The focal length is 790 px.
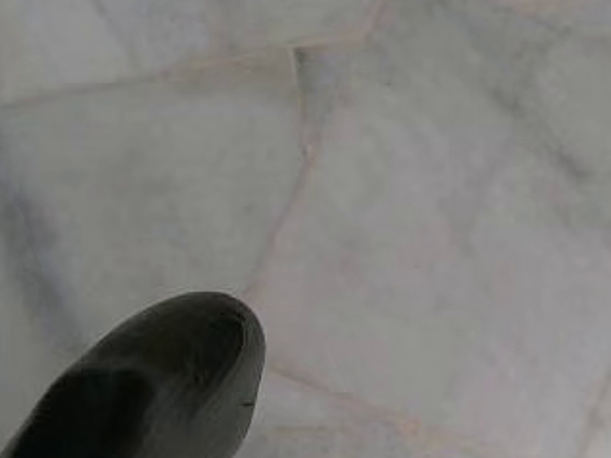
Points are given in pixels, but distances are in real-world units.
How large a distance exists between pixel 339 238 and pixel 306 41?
0.620 feet

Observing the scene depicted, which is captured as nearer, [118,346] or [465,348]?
[118,346]

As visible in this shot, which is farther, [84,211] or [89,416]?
[84,211]

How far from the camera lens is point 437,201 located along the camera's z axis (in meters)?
0.685

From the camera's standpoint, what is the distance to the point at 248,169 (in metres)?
0.717

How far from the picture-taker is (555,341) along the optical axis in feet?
2.105

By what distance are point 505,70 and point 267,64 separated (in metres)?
0.217

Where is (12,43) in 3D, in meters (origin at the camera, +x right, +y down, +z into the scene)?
(-0.273, -0.173, 0.786)

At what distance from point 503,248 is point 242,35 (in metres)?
0.311

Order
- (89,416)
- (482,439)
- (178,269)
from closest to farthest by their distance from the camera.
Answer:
(89,416)
(482,439)
(178,269)

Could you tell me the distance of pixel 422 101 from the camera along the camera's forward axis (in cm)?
70.9

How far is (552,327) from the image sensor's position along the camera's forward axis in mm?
645

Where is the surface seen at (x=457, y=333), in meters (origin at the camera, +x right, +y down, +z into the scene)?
(0.130, 0.090, 0.655)

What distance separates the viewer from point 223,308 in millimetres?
95

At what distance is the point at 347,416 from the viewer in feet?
2.135

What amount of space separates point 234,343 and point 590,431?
1.975 feet

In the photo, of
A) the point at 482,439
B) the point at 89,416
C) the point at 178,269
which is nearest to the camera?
the point at 89,416

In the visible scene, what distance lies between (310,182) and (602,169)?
0.850ft

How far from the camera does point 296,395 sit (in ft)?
2.171

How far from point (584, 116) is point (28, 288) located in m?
0.520

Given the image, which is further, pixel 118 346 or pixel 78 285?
pixel 78 285

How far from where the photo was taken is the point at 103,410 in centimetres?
6.8

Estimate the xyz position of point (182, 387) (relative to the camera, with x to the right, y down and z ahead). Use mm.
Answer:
(-12, 15, 76)
